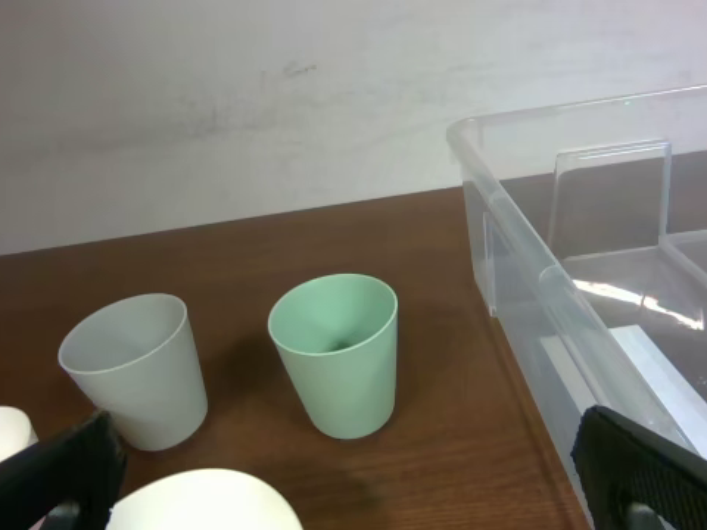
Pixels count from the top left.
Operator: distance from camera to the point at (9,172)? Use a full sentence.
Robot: From the viewpoint of this photo, the point at (9,172) is 60.2 centimetres away.
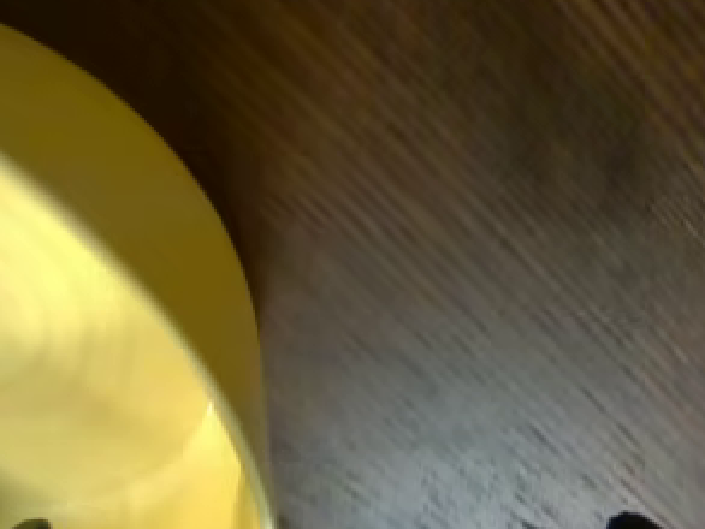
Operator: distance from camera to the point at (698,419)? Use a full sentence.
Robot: From the viewpoint of this photo, the point at (698,419) is 12.4 centimetres away.
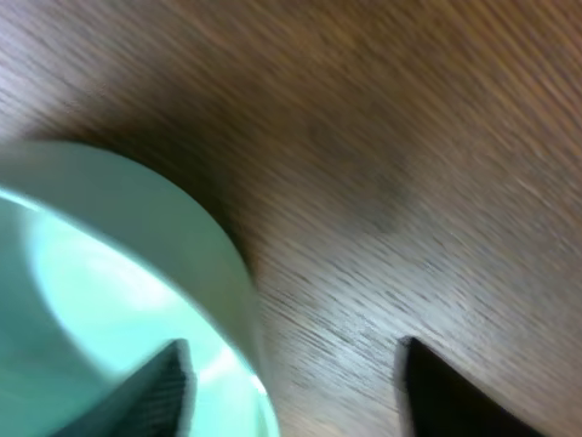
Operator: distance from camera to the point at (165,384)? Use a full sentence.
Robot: From the viewpoint of this photo, the point at (165,384) is 7.7 centimetres away.
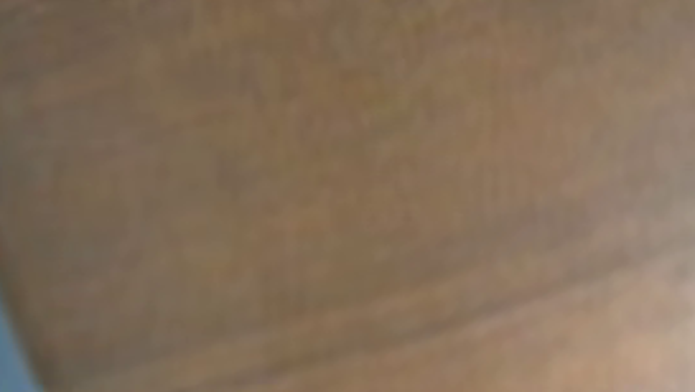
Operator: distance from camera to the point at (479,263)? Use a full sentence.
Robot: From the viewpoint of this photo, the point at (479,263) is 30.3 centimetres away.
